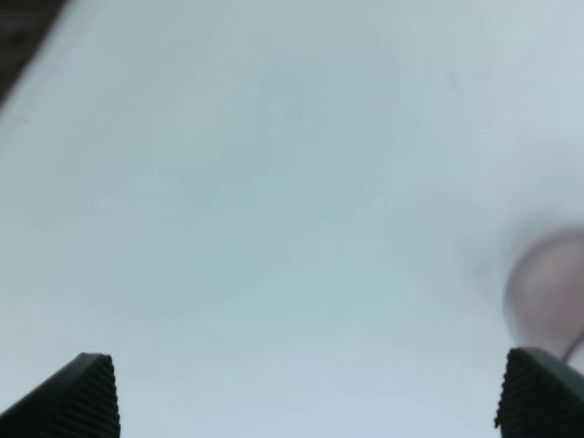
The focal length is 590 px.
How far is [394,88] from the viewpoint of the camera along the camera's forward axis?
0.243 meters

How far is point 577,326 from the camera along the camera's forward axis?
24.2 centimetres

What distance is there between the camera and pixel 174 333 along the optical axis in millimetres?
277

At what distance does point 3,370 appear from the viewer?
0.300 meters

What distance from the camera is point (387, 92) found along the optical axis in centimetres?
24.3

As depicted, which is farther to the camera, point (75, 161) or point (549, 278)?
point (75, 161)

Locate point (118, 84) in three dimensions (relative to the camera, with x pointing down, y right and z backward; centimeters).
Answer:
(-5.9, -7.7, -26.3)

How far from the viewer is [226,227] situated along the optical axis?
0.264 metres

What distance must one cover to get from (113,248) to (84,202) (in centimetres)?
2.5

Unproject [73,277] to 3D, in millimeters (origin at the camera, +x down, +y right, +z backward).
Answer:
(28, -103, -283)

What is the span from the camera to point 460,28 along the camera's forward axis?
0.771 feet

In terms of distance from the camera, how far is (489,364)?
0.250 m

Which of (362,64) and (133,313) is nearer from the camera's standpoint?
(362,64)

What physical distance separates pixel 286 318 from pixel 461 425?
0.283 feet

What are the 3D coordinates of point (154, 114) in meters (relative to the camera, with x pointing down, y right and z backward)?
(-0.046, -0.061, -0.262)

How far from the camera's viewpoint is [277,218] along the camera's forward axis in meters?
0.259

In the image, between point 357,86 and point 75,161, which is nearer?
point 357,86

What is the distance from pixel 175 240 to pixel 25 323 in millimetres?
91

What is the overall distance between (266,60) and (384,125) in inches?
2.24

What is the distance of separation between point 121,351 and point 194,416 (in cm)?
4.7

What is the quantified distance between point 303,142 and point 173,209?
0.217ft
